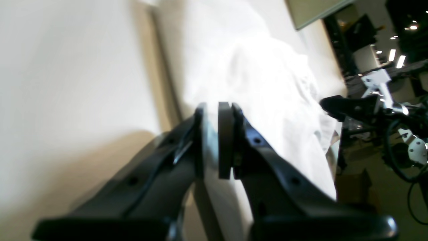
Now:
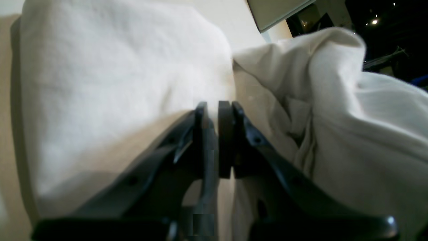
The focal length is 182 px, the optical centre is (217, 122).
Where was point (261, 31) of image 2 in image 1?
[297, 29]
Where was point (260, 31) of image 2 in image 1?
[297, 30]
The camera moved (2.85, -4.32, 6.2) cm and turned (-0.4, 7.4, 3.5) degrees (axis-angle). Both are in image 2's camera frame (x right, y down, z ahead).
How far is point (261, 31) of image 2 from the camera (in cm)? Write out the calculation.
In image 1: (297, 29)
Lens distortion: small
Corrected for the turn = (297, 29) rotated by (0.4, -7.4, -3.5) degrees = (265, 28)
Shift in x = 265 - 261 = 4 px, too small to triangulate
Estimated depth ≈ 52.5 cm
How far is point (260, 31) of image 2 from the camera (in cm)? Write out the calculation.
In image 1: (297, 30)
Lens distortion: small
Corrected for the turn = (297, 30) rotated by (0.4, -7.4, -3.5) degrees = (265, 29)
Shift in x = 265 - 260 = 5 px, too small to triangulate
Estimated depth ≈ 52.1 cm
